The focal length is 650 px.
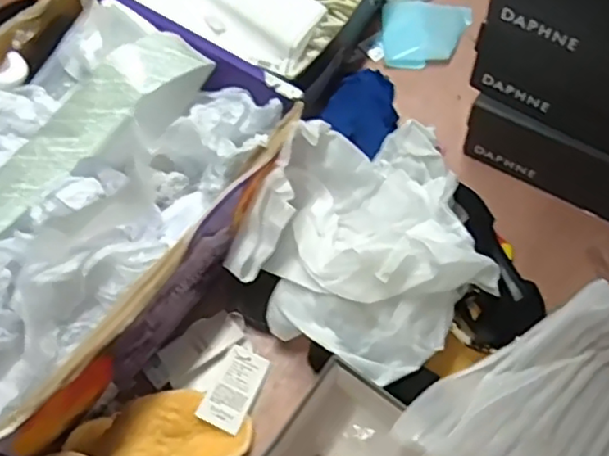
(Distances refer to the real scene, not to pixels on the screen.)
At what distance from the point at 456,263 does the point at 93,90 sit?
35.7 centimetres

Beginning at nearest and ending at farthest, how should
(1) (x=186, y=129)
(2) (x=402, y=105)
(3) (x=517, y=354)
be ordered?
(3) (x=517, y=354)
(1) (x=186, y=129)
(2) (x=402, y=105)

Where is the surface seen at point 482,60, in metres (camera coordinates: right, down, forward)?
(0.178, -0.168, 0.646)

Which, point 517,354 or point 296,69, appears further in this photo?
point 296,69

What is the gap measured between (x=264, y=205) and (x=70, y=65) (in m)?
0.277

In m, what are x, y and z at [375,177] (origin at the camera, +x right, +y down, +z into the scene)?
(0.068, -0.049, 0.621)

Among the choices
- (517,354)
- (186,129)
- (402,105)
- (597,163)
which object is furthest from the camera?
(402,105)

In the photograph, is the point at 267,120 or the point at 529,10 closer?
the point at 529,10

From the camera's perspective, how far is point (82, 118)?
0.595 m

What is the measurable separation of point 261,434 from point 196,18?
0.518m

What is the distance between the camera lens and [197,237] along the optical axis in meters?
0.571

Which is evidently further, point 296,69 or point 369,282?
point 296,69

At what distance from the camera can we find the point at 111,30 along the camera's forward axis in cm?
65.4

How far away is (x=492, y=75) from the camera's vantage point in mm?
653

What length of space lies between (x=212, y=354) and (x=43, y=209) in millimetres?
209

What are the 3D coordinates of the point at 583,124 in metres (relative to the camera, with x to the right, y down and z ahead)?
(0.274, -0.102, 0.632)

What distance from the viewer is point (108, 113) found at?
593mm

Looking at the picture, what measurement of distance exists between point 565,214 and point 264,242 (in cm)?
35.0

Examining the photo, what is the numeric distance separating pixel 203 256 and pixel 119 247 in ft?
0.264

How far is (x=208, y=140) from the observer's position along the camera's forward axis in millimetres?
585

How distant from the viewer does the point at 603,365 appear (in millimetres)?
506

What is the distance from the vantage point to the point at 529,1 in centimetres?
55.1

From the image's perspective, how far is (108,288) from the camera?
56.3 cm
